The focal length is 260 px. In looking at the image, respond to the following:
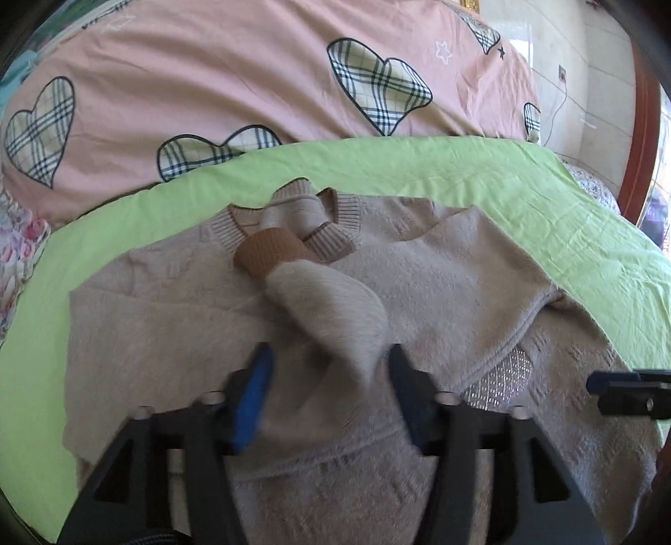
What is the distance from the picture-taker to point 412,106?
0.395 metres

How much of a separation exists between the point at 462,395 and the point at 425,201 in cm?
22.7

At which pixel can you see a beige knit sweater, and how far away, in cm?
[168, 336], 16.3 cm

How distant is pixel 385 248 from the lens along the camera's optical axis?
223 millimetres

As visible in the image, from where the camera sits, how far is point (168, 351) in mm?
155

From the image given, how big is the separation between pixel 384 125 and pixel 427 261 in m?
0.317

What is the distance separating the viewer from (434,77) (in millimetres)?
369

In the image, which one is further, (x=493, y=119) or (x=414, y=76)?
(x=493, y=119)

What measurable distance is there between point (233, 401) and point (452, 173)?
0.434m

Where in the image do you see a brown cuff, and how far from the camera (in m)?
[269, 250], 0.198 m

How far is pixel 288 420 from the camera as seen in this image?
13.1cm

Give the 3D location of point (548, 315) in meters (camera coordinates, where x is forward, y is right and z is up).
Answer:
(0.182, 0.210, -0.033)

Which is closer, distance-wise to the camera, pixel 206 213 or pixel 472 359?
pixel 472 359

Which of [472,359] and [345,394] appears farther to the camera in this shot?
[472,359]

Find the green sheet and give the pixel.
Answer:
(420,168)

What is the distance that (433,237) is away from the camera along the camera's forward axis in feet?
0.839

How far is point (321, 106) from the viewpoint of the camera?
0.344 m

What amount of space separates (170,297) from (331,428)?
16.5 cm

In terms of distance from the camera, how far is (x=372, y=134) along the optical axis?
40.9 cm

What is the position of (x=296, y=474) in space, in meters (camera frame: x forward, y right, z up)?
(0.116, -0.019, -0.109)
